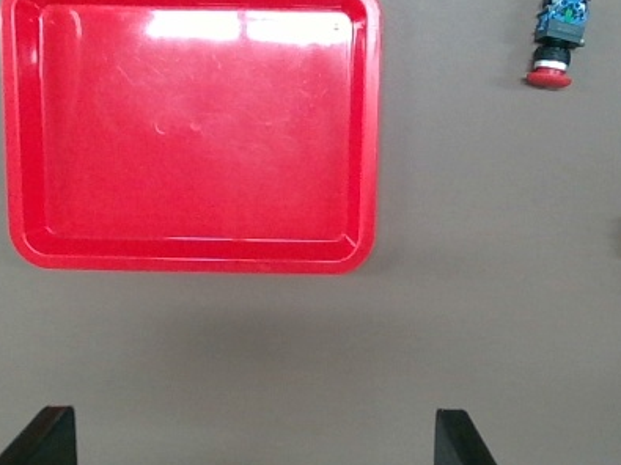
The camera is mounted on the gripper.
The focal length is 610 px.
**What's the depth to the red tray at column 192, row 123, in m? Reply in plain English. If it isn't there, say "unknown".**
The z-distance from the camera to the red tray at column 192, row 123 is 0.554 metres.

